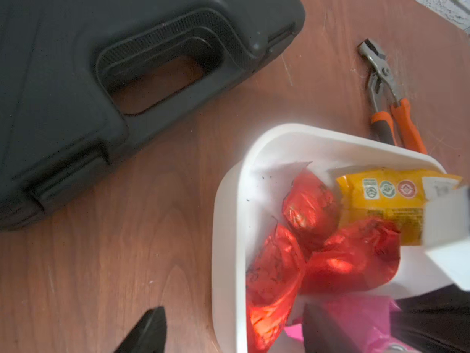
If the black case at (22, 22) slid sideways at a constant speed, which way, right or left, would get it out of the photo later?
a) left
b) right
b) right
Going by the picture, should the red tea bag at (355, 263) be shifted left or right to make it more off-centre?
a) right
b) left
a) right
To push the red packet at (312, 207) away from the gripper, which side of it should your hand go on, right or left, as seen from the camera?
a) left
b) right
a) left
